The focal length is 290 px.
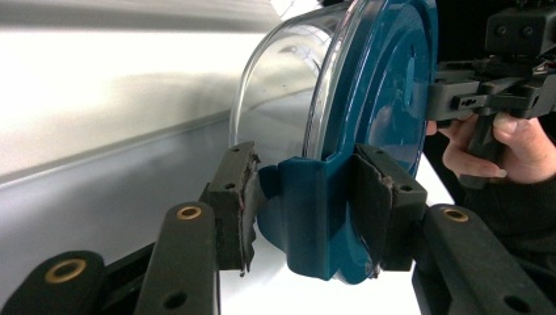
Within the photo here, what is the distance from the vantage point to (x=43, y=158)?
131 millimetres

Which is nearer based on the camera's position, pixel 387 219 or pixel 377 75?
pixel 387 219

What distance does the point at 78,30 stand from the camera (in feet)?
0.554

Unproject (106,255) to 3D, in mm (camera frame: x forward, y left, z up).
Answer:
(140, 85, -48)

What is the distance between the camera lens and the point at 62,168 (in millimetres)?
143

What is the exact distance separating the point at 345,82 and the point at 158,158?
0.134 m

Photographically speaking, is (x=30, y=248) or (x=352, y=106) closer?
(x=352, y=106)

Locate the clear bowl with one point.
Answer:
(276, 92)

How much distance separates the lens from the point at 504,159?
0.832ft

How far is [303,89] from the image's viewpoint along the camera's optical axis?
0.116 meters

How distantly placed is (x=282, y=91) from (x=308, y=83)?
0.018 metres

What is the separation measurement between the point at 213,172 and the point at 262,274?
78 mm

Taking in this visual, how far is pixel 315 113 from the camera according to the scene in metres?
0.096

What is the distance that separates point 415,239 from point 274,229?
68 millimetres

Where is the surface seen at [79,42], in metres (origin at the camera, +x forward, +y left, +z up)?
(0.166, 0.117, 0.068)

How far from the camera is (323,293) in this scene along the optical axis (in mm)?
218

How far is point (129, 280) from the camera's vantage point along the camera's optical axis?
0.063 m

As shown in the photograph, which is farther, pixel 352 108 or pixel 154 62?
pixel 154 62
